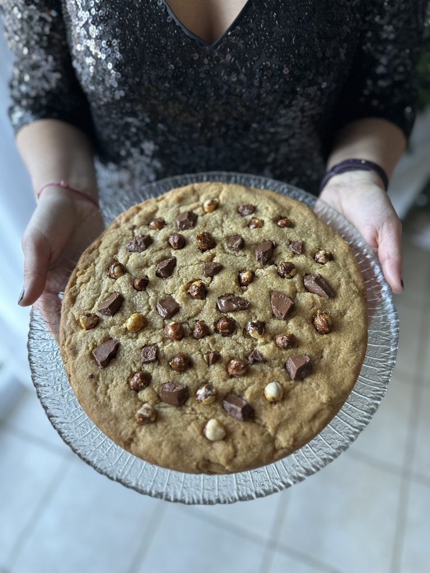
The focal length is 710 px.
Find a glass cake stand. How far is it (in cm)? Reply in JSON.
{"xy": [240, 480], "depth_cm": 58.9}
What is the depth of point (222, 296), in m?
0.632
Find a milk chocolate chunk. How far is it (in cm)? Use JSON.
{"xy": [317, 285], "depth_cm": 63.0}
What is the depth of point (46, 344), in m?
0.646
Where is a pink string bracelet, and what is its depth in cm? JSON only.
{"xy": [70, 189], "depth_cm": 70.9}
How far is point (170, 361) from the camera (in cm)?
60.8
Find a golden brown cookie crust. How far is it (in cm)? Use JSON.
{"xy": [193, 416], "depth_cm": 58.8}
